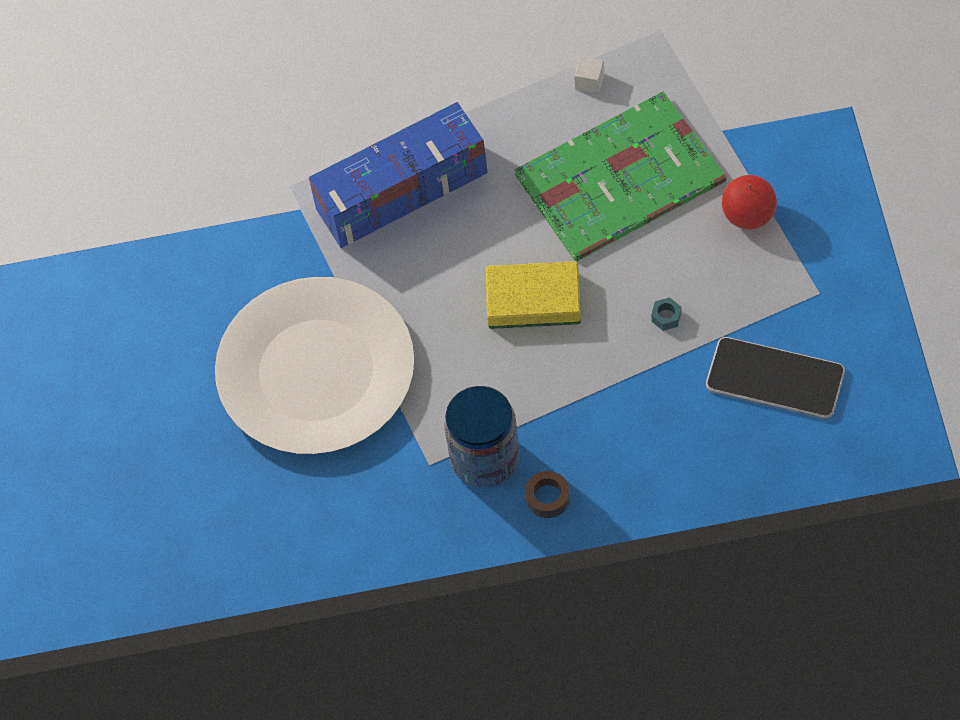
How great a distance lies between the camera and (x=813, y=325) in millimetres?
3245

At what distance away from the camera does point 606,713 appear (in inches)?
120.22

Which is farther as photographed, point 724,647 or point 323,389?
point 323,389

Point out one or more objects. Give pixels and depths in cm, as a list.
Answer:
- sponge [533, 295]: 325.5 cm
- box [399, 174]: 329.1 cm

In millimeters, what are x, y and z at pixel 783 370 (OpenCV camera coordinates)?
(353, 12, 3210)

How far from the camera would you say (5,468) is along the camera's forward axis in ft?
10.591

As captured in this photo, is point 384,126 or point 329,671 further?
point 384,126

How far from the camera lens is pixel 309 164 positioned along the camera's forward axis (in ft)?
14.764

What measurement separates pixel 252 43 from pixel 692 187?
1.474 m

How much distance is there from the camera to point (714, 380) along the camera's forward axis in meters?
3.210

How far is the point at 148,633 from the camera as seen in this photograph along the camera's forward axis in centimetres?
269.7

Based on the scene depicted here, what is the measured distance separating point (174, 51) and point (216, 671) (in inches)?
80.86

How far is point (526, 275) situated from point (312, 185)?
0.917 ft

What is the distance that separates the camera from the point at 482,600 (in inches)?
107.19

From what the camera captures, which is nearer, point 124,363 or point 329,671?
point 329,671

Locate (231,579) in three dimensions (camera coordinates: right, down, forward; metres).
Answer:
(-0.283, 0.250, 3.142)

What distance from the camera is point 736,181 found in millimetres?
3279

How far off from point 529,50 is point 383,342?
1419 mm
